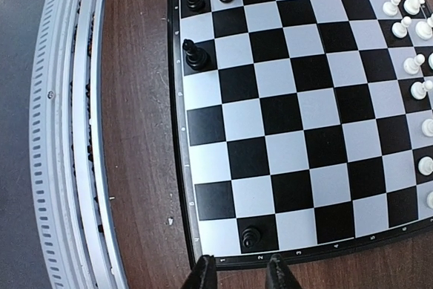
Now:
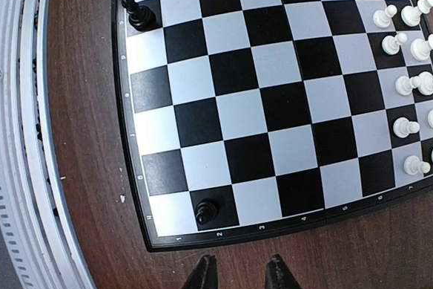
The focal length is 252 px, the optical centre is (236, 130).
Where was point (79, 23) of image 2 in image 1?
[134, 56]
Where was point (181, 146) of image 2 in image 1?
[232, 178]
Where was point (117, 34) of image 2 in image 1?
[174, 72]
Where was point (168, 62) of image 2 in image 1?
[223, 102]
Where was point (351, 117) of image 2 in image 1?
[381, 156]
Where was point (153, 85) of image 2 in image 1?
[208, 121]
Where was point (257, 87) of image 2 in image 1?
[302, 129]
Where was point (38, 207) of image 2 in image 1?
[82, 222]
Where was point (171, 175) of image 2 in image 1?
[221, 203]
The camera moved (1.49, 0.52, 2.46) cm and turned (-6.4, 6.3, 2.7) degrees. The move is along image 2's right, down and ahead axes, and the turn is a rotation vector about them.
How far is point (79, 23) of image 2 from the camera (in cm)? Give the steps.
Same point in image 1: (134, 56)
Lens distortion: too large to triangulate
Depth ≈ 20.1 cm
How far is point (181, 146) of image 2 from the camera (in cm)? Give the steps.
Same point in image 1: (232, 178)
Lens distortion: small
Corrected for the turn = (232, 178) rotated by (6.4, -6.3, -2.7) degrees = (206, 150)
Disparity in x = 206 - 181 = 25 px
Pixels from centre = 206 - 236 = -30 px
Depth = (focal length * move right - pixels from centre * move ahead) / disparity = (252 * 1.49 - (-30) * 2.46) / 25 = (375.48 - (-73.8)) / 25 = 449.28 / 25 = 18.0 cm
